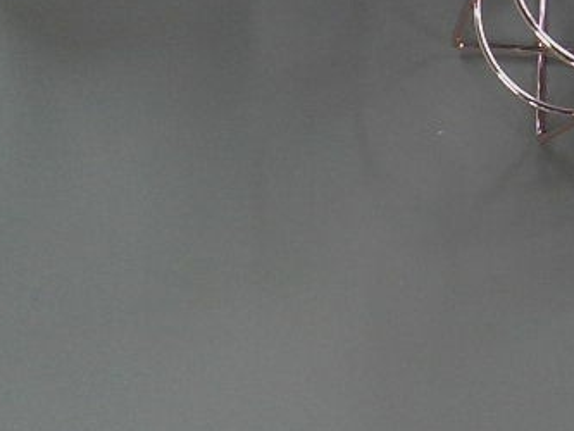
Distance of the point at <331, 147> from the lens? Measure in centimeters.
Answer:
approx. 38.0 centimeters
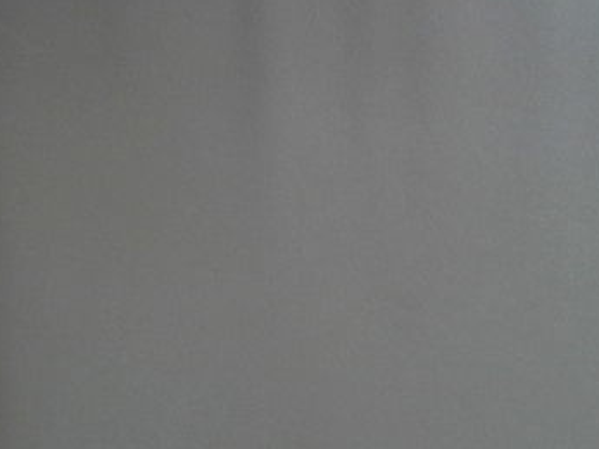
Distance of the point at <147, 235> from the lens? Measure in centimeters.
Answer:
approx. 33.3 centimeters
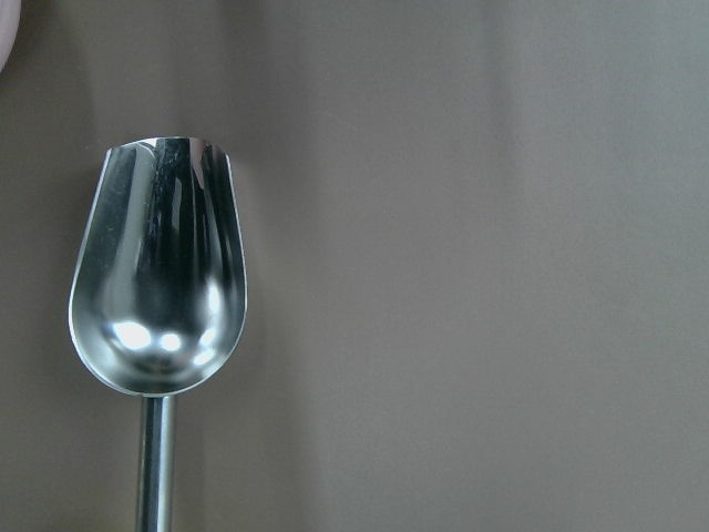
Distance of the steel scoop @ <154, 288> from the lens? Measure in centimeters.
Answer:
approx. 28.8 centimeters
